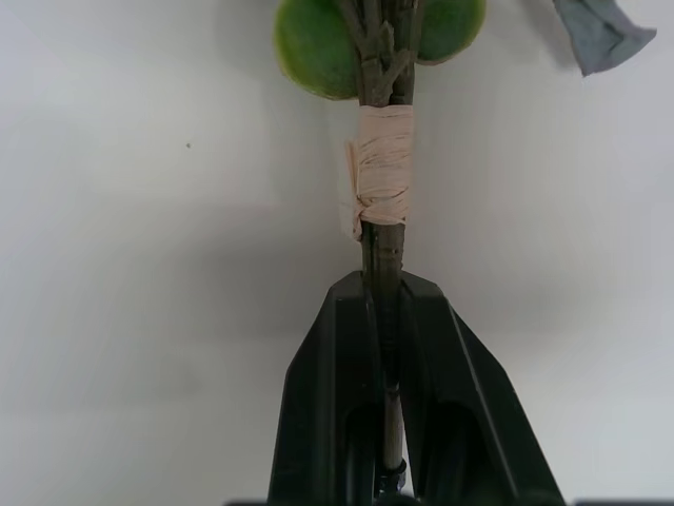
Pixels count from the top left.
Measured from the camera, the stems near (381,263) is 3.4 in away.
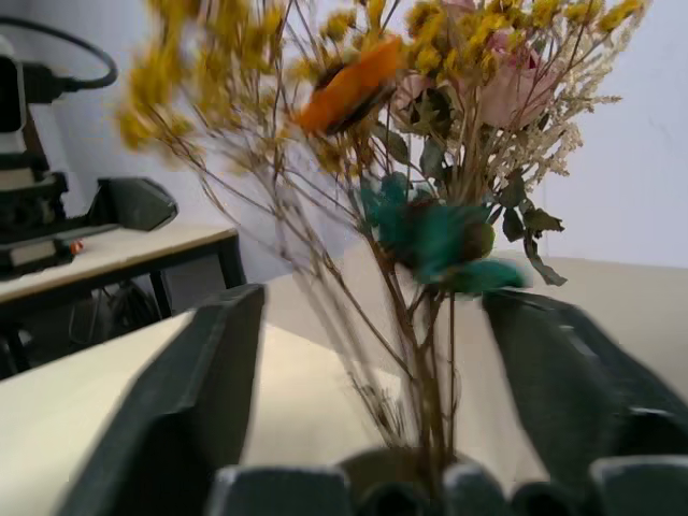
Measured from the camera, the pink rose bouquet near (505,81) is 6.1 in away.
